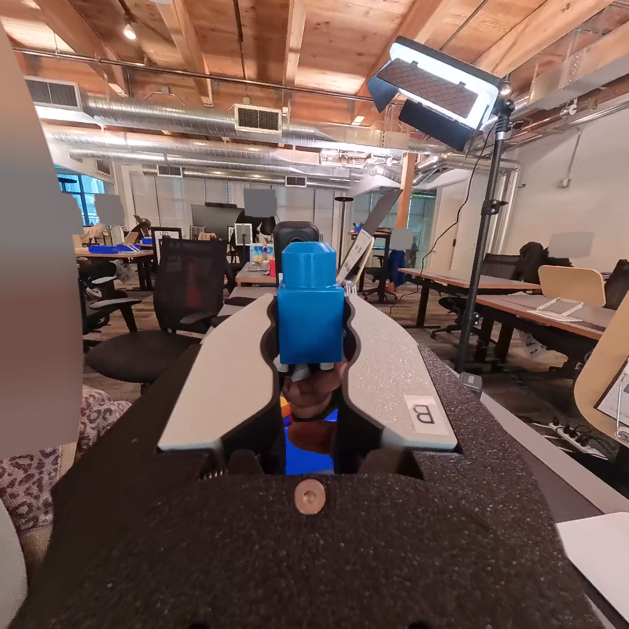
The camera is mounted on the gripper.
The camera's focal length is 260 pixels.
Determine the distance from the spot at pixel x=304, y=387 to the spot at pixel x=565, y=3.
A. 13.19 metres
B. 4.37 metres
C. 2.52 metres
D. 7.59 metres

B

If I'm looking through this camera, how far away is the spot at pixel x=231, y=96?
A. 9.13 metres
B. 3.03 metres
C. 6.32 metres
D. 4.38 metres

D

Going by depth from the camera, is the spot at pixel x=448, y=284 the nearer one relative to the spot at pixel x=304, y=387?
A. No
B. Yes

A

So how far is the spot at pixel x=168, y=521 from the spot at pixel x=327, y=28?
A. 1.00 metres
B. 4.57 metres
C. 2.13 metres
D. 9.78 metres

B

